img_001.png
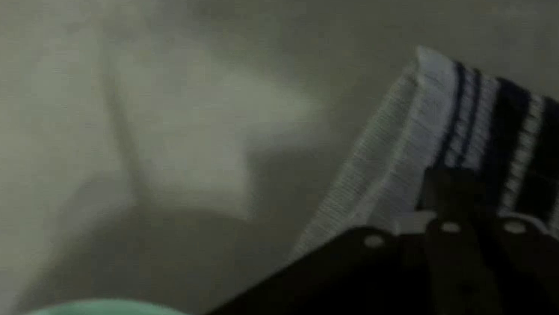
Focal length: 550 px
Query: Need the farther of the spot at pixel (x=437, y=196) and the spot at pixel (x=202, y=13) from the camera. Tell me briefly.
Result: The spot at pixel (x=202, y=13), I'd say.
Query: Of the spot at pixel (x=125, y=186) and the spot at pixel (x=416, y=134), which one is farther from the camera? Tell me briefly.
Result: The spot at pixel (x=125, y=186) is farther.
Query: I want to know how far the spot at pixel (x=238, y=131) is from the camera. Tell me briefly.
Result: 25.1 centimetres from the camera.
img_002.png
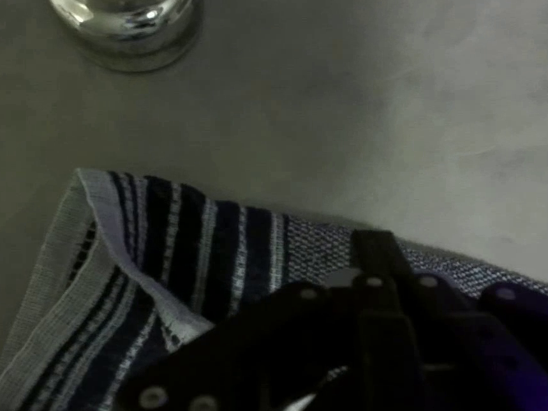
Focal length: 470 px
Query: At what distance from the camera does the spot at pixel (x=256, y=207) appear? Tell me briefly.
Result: It's roughly 26.6 centimetres from the lens.
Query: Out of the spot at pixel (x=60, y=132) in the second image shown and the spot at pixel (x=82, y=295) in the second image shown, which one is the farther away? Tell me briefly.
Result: The spot at pixel (x=60, y=132) in the second image shown is more distant.
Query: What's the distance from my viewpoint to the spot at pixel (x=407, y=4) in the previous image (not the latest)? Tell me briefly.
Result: That's 24.3 centimetres.
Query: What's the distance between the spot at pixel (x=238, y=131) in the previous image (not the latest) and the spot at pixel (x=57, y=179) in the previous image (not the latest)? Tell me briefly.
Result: 8.9 centimetres
